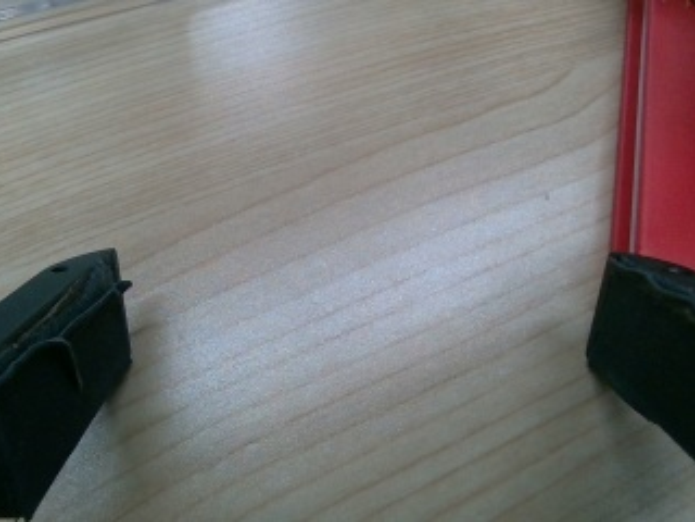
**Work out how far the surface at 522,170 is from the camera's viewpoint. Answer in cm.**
11.8 cm

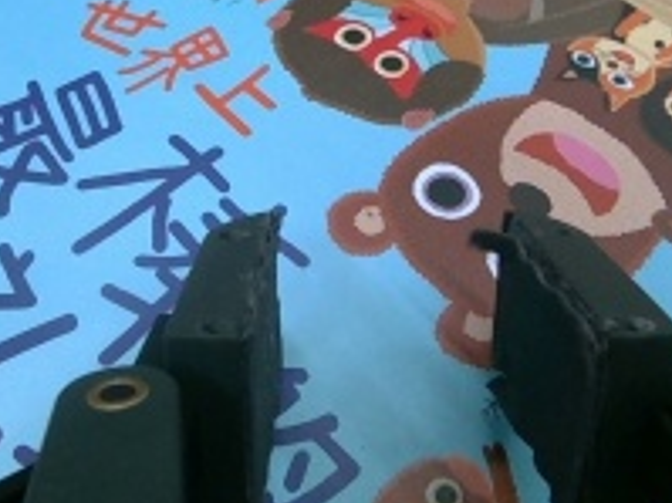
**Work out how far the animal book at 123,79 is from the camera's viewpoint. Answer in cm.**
14.3 cm

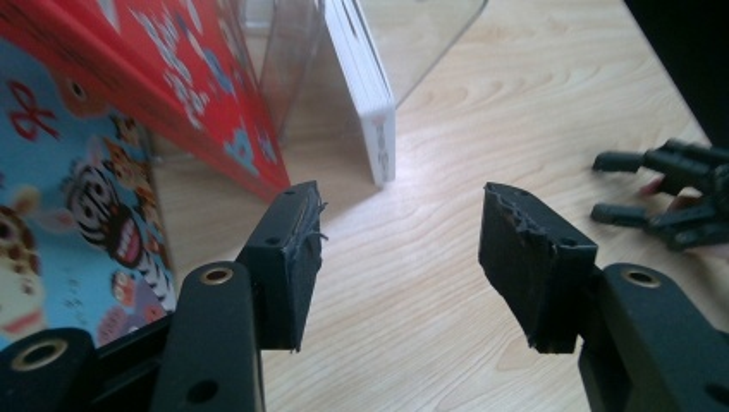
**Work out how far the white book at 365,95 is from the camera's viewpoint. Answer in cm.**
15.2 cm

